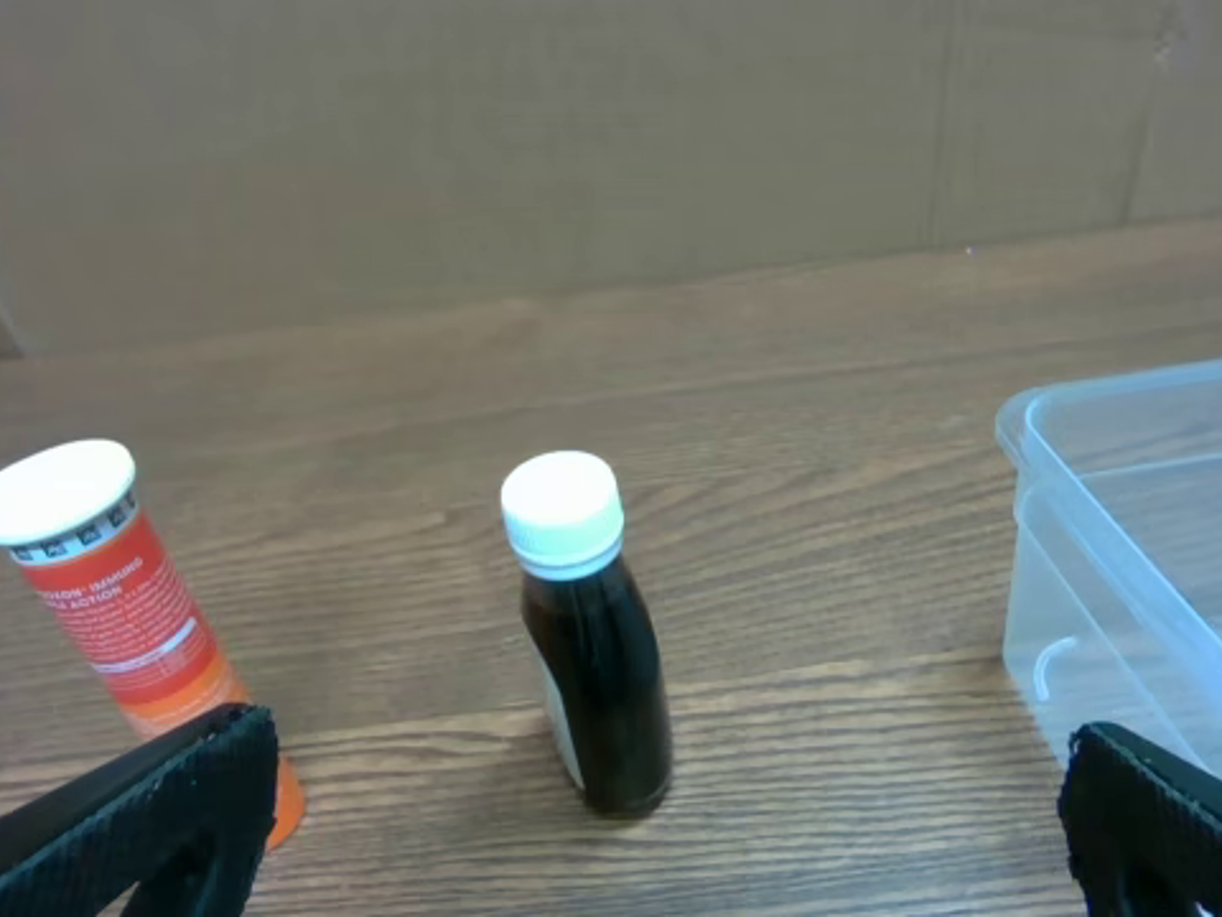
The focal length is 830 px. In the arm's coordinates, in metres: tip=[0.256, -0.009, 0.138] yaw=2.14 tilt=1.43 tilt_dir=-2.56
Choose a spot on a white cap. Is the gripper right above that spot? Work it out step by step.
White cap: at (558, 492)
Going straight down, the gripper lands: below the picture
Gap right in the picture ≈ -0.030 m
Gap up in the picture ≈ 0.106 m
Picture right, in the arm's axes = (cos(yaw), sin(yaw)) = (cos(2.14), sin(2.14)) = (-0.539, 0.842)
Picture up, in the arm's axes = (-sin(yaw), cos(yaw)) = (-0.842, -0.539)
Move = gap right × picture right + gap up × picture up = -0.030 × (-0.539, 0.842) + 0.106 × (-0.842, -0.539) = (-0.073, -0.082) m
New position = tip + move = (0.256, -0.009) + (-0.073, -0.082) = (0.183, -0.091) m
Distance to move = √((-0.073)² + (-0.082)²) = 0.110 m
Lined up (within 0.02 m)? 0.110 ≥ 0.02, so no
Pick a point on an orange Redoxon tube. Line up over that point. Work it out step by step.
Orange Redoxon tube: at (49, 510)
Going straight down, the gripper lands: below the picture
Gap right in the picture ≈ -0.138 m
Gap up in the picture ≈ 0.083 m
Picture right, in the arm's axes = (cos(yaw), sin(yaw)) = (cos(2.14), sin(2.14)) = (-0.539, 0.842)
Picture up, in the arm's axes = (-sin(yaw), cos(yaw)) = (-0.842, -0.539)
Move = gap right × picture right + gap up × picture up = -0.138 × (-0.539, 0.842) + 0.083 × (-0.842, -0.539) = (0.004, -0.161) m
New position = tip + move = (0.256, -0.009) + (0.004, -0.161) = (0.260, -0.170) m
Distance to move = √(0.004² + (-0.161)²) = 0.161 m
Lined up to begin with (within 0.02 m)? 0.161 ≥ 0.02, so no
